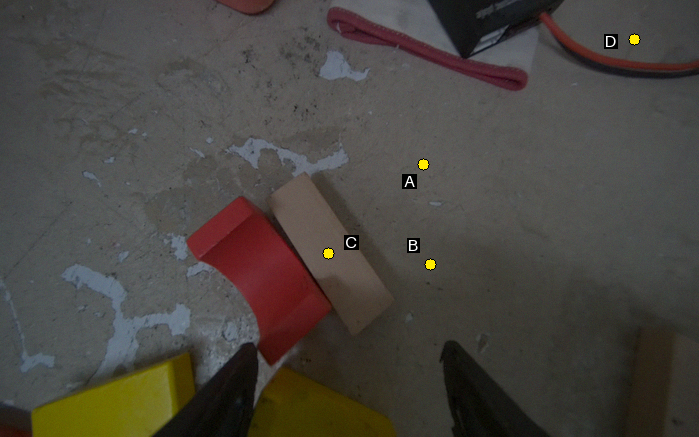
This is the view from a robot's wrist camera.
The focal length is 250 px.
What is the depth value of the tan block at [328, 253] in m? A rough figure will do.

0.12

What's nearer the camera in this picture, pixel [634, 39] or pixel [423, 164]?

pixel [423, 164]

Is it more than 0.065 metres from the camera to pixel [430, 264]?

Yes.

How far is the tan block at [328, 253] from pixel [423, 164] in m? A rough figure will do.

0.07

